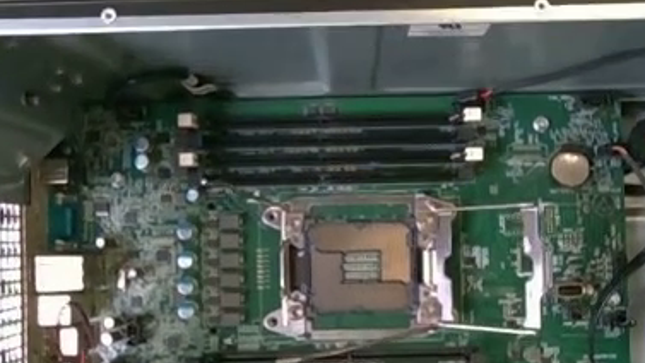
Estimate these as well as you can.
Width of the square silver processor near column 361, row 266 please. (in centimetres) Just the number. 8.7
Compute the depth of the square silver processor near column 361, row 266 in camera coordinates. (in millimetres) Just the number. 359
